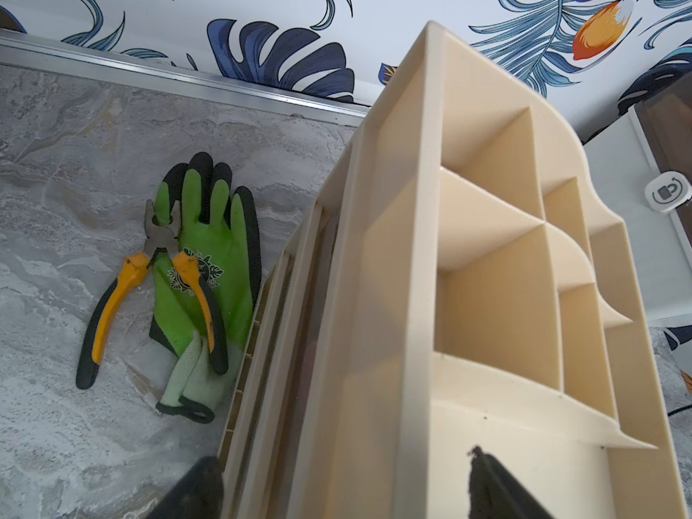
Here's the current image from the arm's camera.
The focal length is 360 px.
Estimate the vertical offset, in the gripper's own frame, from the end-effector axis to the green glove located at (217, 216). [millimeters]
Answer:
The gripper should go 28 millimeters down.
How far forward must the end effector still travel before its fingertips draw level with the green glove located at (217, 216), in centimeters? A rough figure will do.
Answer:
28 centimeters more.
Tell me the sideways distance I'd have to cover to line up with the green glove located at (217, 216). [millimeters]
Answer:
Close to 129 millimeters to the left.
